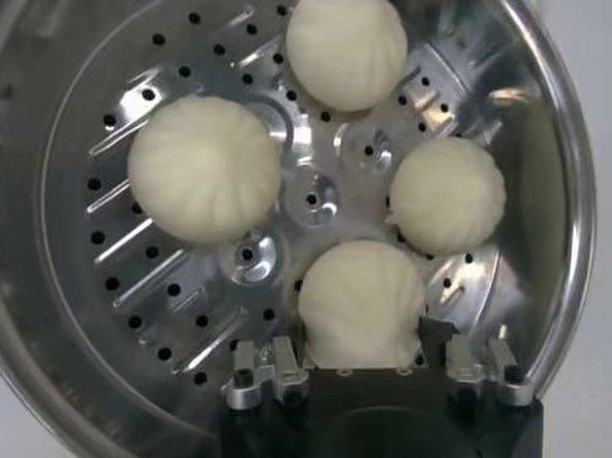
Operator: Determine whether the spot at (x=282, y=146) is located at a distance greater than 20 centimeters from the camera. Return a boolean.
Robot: true
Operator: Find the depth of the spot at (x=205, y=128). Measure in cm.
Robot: 17.9 centimeters
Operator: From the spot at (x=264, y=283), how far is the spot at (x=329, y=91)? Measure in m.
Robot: 0.114 meters
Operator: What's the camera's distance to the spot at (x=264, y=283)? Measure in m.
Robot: 0.241 meters
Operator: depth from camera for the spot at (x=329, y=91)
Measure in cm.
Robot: 22.7 centimeters
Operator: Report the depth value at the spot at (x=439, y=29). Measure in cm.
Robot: 25.7 centimeters
